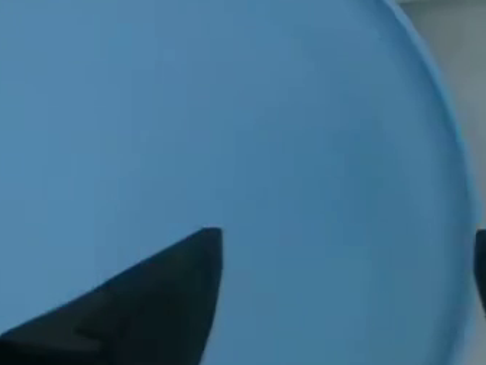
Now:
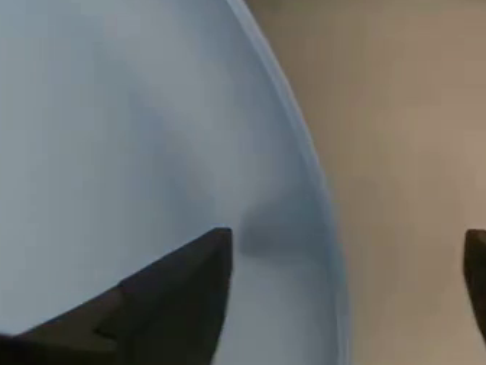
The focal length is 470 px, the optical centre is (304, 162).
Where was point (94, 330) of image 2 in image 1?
on the gripper
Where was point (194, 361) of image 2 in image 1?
on the gripper
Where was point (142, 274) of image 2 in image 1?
on the gripper
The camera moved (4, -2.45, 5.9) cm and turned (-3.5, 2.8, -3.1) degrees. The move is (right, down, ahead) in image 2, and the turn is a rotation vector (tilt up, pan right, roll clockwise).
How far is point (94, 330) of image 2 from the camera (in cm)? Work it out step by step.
In image 1: it moves with the camera, so can't triangulate
Depth by eye: about 5.9 cm
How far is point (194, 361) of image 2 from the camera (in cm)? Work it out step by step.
In image 1: it moves with the camera, so can't triangulate
Depth by eye: about 8.1 cm
